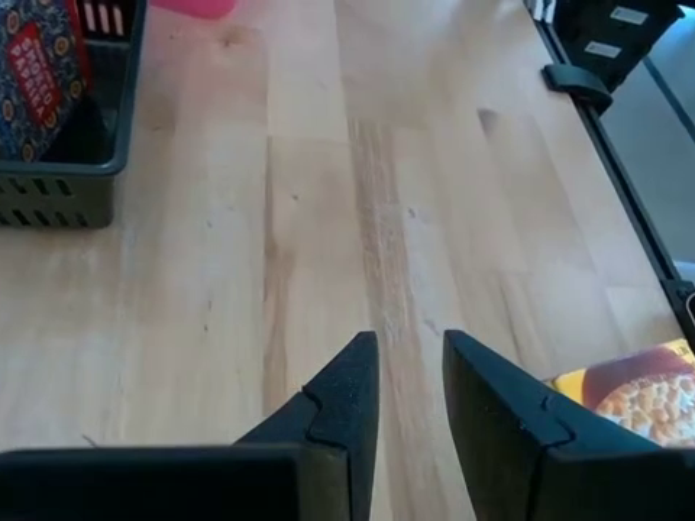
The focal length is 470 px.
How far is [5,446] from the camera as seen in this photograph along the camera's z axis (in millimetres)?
154

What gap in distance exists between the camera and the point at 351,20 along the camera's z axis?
1.108ft

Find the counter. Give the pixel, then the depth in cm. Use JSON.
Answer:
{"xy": [330, 217], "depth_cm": 23.7}

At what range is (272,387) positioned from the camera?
18.5 centimetres

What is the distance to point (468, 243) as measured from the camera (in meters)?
0.25

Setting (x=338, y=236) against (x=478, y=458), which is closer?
(x=478, y=458)

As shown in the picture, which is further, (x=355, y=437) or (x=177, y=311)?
(x=177, y=311)

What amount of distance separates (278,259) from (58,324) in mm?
90

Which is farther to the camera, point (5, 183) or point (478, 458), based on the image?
point (5, 183)

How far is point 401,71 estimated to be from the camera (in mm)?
319

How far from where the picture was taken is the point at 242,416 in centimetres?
17.7

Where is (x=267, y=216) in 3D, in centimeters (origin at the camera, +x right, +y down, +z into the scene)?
(-3.9, -2.1, 22.9)

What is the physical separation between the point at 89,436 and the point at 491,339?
6.68 inches

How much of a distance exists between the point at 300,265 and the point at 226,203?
4.7cm

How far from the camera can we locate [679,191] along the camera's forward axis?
175.3 centimetres

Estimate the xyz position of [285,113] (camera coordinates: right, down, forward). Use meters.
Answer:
(-0.035, -0.084, 0.270)

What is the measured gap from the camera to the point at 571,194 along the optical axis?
0.962 feet

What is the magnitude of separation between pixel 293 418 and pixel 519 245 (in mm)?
220
